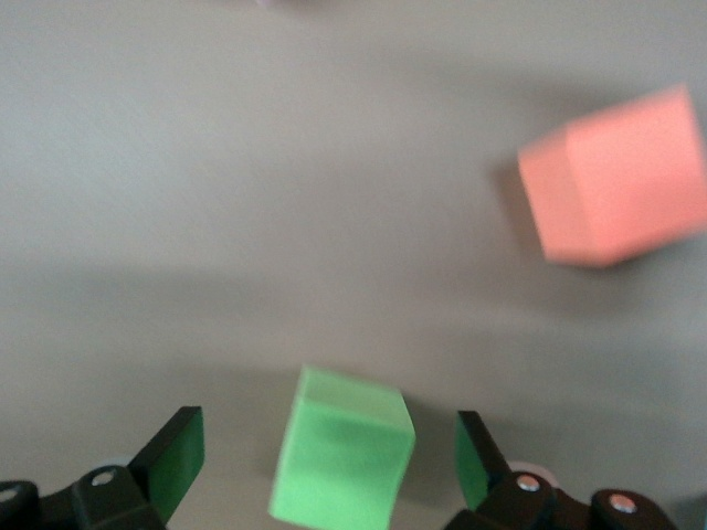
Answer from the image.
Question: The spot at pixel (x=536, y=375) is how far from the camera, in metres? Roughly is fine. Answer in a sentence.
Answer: Seen from the camera, the spot at pixel (x=536, y=375) lies at a depth of 0.26 m.

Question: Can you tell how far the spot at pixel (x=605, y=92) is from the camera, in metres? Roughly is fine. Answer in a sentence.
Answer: The camera sees the spot at pixel (x=605, y=92) at a depth of 0.25 m.

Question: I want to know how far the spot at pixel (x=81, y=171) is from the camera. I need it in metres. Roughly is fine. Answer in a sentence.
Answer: Along the camera's viewing axis, the spot at pixel (x=81, y=171) is 0.26 m out.

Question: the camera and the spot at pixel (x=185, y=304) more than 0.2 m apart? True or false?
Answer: True

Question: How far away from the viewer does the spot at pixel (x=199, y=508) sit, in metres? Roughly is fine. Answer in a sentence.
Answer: From where the picture was taken, the spot at pixel (x=199, y=508) is about 0.27 m away.

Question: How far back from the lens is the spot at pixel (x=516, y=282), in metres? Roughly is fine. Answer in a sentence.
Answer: The distance between the lens and the spot at pixel (x=516, y=282) is 0.26 m.

